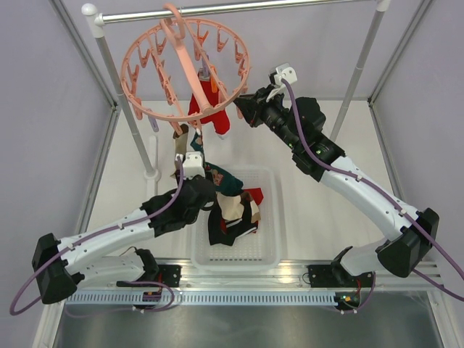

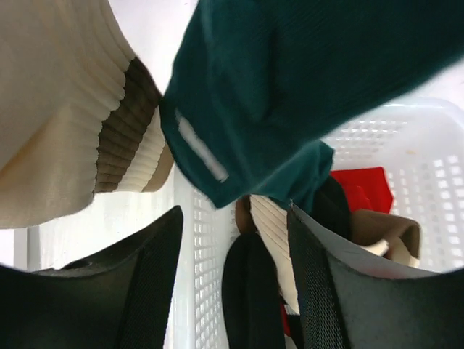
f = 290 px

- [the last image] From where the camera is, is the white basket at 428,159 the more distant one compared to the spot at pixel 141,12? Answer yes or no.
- No
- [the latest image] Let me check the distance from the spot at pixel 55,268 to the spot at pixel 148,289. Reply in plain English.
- Best guess: 9.9 inches.
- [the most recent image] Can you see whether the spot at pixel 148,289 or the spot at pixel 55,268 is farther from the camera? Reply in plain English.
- The spot at pixel 55,268, I'd say.
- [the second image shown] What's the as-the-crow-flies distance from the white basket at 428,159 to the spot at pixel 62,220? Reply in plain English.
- Around 15.0 inches, point to point.
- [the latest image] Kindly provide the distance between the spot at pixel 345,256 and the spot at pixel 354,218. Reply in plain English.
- Close to 7.8 inches.
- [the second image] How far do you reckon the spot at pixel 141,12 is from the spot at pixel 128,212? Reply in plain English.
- Around 10.0 inches, point to point.
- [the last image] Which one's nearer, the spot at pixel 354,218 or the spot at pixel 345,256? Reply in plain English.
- The spot at pixel 345,256 is closer.
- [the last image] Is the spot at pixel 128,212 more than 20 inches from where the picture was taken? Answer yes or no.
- No
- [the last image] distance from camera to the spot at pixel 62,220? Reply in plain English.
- Around 11.7 inches.
